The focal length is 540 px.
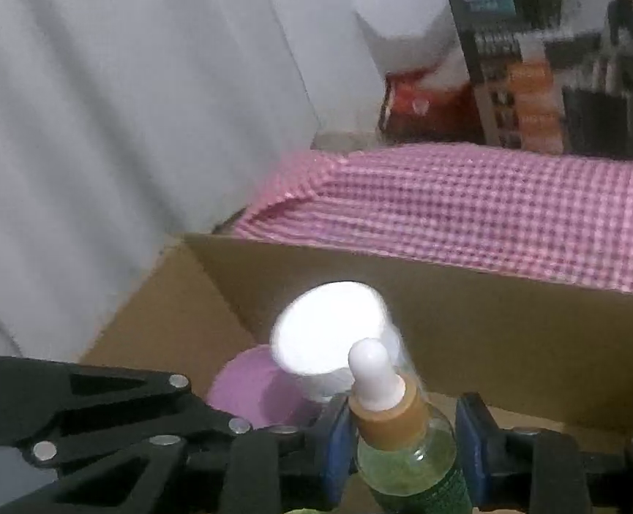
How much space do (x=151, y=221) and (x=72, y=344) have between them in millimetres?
354

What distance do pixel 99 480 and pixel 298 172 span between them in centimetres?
43.8

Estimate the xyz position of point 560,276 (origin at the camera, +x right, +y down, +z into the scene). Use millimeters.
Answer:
(153, 11, 325)

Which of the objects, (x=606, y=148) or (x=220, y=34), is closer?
(x=606, y=148)

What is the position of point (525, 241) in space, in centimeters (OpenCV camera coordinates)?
(14.0, -1.1, 35.3)

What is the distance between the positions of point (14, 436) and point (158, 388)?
5.1cm

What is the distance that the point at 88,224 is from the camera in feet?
3.940

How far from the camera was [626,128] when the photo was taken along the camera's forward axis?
0.951 meters

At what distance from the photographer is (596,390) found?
227mm

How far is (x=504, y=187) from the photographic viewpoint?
37.8cm

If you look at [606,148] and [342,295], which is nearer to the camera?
[342,295]

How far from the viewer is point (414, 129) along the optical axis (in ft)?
4.370

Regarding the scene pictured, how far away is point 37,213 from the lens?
109.7 cm

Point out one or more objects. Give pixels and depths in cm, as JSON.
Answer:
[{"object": "cardboard box", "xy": [557, 318], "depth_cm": 20.9}, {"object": "green dropper bottle", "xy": [410, 457], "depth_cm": 13.0}, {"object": "white jar", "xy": [330, 336], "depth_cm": 22.7}]

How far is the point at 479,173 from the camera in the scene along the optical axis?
1.301 feet

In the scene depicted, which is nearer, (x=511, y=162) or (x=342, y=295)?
(x=342, y=295)

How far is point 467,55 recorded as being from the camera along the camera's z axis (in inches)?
40.33

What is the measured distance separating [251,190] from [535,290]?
131.2 centimetres
